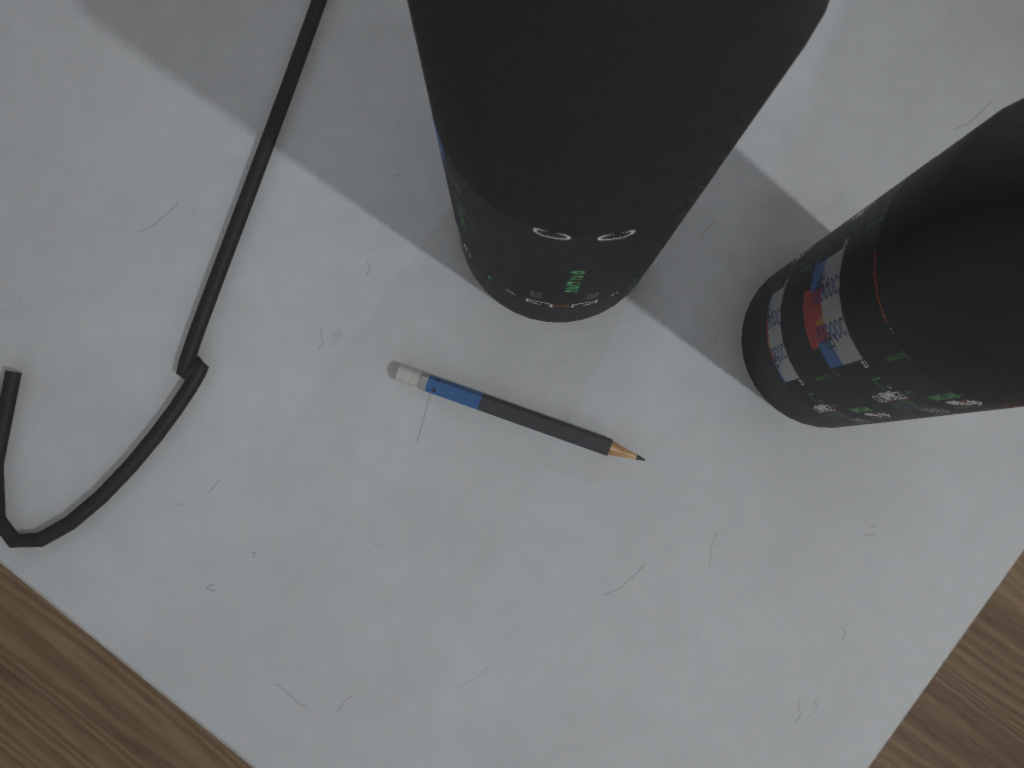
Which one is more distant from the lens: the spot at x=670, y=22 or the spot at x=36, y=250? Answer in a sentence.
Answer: The spot at x=36, y=250 is farther.
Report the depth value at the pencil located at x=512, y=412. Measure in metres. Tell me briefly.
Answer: 0.398 metres.
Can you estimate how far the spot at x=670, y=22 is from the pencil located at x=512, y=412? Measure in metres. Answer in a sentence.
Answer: It's about 0.254 metres.
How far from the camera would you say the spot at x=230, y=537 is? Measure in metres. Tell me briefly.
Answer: 0.400 metres, roughly.
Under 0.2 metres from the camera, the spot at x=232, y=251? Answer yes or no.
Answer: No.
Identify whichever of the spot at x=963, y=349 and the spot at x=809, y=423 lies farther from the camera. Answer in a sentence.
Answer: The farther one is the spot at x=809, y=423.
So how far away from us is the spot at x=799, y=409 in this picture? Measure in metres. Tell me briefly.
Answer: 0.380 metres, roughly.
